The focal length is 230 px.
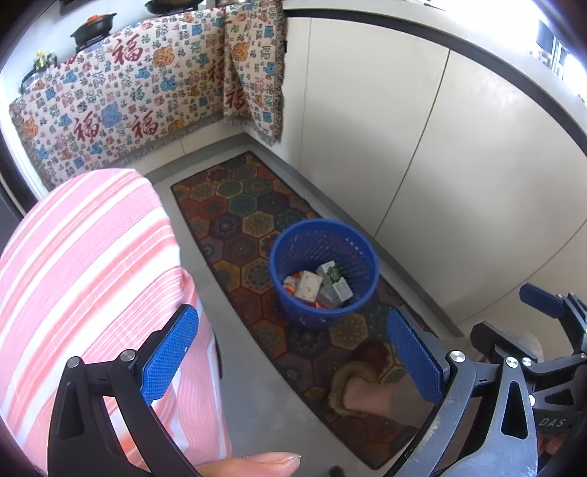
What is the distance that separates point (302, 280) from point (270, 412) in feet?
1.277

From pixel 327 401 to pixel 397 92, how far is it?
0.796 meters

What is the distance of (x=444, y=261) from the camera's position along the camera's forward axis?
0.510 meters

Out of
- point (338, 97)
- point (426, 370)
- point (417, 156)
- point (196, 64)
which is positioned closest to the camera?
point (426, 370)

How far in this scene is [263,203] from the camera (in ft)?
3.028

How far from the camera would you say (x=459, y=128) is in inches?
12.61

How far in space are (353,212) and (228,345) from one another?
1.898 ft

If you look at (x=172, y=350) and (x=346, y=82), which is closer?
(x=172, y=350)

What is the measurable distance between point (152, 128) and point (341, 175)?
787mm

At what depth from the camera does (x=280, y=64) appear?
59.6cm

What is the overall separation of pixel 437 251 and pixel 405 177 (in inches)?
8.30

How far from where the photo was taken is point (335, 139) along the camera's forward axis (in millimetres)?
637

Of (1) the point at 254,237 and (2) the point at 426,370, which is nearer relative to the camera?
(2) the point at 426,370

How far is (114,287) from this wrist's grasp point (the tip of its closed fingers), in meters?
0.230

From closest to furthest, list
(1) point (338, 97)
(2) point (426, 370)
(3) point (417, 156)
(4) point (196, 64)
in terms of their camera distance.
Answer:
(2) point (426, 370)
(3) point (417, 156)
(1) point (338, 97)
(4) point (196, 64)

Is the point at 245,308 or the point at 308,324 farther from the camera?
the point at 245,308

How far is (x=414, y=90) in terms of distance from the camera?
1.156 feet

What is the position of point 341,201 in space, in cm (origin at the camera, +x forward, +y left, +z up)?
(76.9, -16.9, 14.8)

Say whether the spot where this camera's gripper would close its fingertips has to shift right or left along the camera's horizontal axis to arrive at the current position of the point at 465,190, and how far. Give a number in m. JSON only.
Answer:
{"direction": "right", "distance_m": 0.375}

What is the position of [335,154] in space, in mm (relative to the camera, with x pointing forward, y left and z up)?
(670, -137, 282)

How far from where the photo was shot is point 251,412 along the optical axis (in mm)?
493

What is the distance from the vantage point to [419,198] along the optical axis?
494mm

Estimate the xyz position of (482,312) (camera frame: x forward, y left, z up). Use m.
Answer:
(0.442, -0.521, -0.186)

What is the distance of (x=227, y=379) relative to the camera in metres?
0.544

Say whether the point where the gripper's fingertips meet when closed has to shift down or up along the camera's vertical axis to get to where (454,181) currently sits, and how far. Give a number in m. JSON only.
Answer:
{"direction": "up", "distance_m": 0.173}

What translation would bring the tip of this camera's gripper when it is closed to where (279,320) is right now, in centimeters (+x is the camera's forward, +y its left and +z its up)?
(52.4, 3.7, -19.0)

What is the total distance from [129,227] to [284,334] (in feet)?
1.670
